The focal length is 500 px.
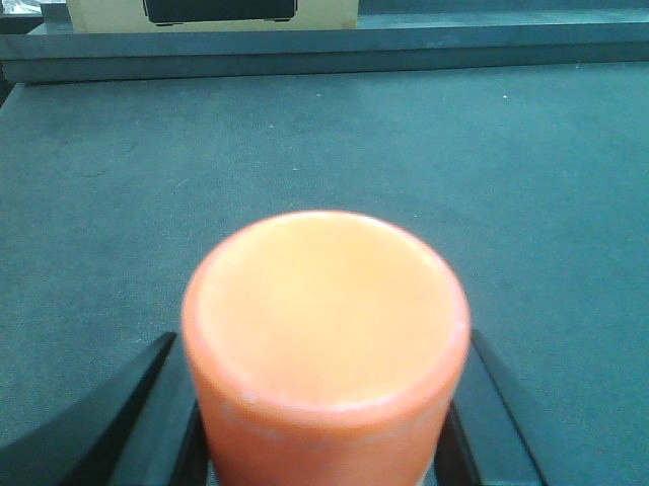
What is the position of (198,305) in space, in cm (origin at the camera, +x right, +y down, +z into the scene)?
(-1.9, 1.4, 8.5)

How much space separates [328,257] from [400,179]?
582 millimetres

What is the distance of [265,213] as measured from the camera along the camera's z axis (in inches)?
22.90

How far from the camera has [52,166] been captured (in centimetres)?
66.8

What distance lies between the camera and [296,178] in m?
0.656

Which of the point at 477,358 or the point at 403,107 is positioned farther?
the point at 403,107

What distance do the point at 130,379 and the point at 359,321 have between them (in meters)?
0.044

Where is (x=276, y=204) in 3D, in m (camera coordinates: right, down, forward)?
(-0.046, -0.021, 0.615)

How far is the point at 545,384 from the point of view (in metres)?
0.434

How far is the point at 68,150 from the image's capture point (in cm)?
69.8

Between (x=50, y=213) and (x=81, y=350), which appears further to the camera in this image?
(x=50, y=213)

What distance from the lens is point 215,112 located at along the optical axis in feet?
2.564

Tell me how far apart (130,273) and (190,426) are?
465mm

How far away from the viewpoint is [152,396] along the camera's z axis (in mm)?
93

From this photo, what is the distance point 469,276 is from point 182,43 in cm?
58.2

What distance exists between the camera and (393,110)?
806mm

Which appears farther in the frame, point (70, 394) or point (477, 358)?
point (70, 394)
